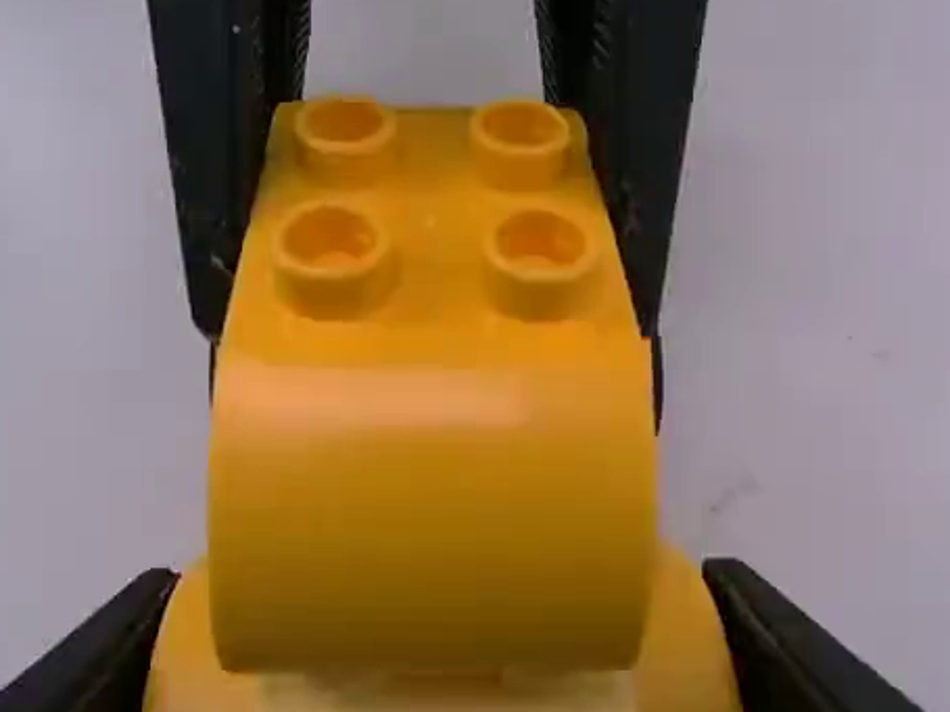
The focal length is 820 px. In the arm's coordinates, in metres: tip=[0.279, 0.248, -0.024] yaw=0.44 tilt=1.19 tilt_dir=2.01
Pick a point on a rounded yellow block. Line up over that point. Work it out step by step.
Rounded yellow block: pixel (433, 502)
Spot straight below the gripper: (451, 612)
Gap right in the image ≈ -0.002 m
Gap up in the image ≈ -0.009 m (as if seen from straight overhead; perspective puts the point's pixel above the landing spot)
Image right, in the arm's axes = (cos(yaw), sin(yaw)) = (cos(0.44), sin(0.44)) = (0.905, 0.426)
Image up, in the arm's axes = (-sin(yaw), cos(yaw)) = (-0.426, 0.905)
Move = gap right * image right + gap up * image up = -0.002 * (0.905, 0.426) + (-0.009) * (-0.426, 0.905) = (0.002, -0.009) m
New position = tip + move = (0.279, 0.248) + (0.002, -0.009) = (0.281, 0.239) m
Distance to move = sqrt(0.002^2 + (-0.009)^2) = 0.009 m
Lined up before moving (within 0.02 m)? 0.009 < 0.02, so yes
